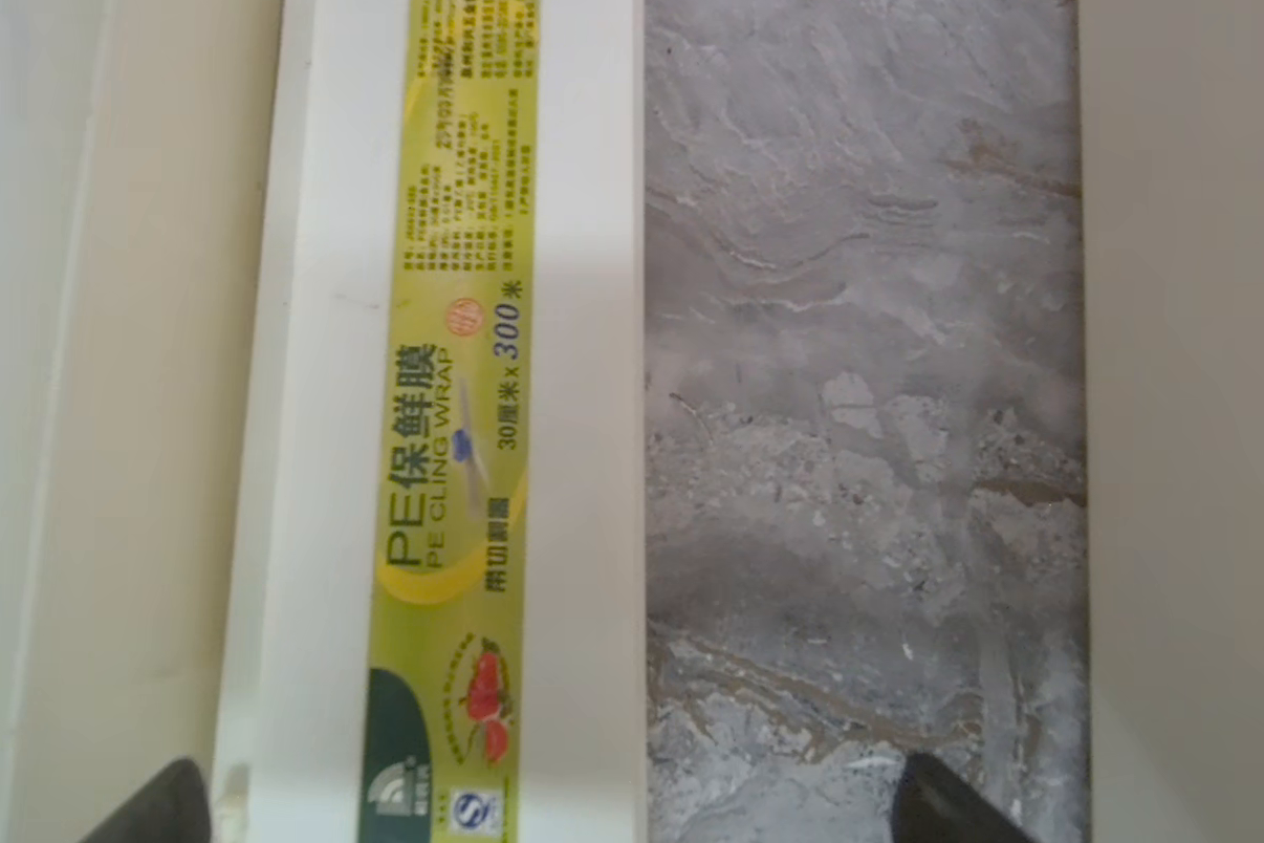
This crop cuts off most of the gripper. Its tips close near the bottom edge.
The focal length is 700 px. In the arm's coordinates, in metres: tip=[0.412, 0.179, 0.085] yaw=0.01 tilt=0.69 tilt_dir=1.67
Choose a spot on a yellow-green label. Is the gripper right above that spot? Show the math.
Yellow-green label: pixel (440, 763)
Spot straight below the gripper: (574, 742)
Error right in the image ≈ -0.024 m
Error up in the image ≈ -0.004 m
Image right, in the arm's axes = (cos(yaw), sin(yaw)) = (cos(0.01), sin(0.01)) = (1.000, 0.010)
Image up, in the arm's axes = (-sin(yaw), cos(yaw)) = (-0.010, 1.000)
Move = error right × image right + error up × image up = -0.024 × (1.000, 0.010) + (-0.004) × (-0.010, 1.000) = (-0.024, -0.004) m
New position = tip + move = (0.412, 0.179) + (-0.024, -0.004) = (0.388, 0.175) m
Length of the move = √((-0.024)² + (-0.004)²) = 0.024 m
Lined up (within 0.02 m)? 0.024 ≥ 0.02, so no
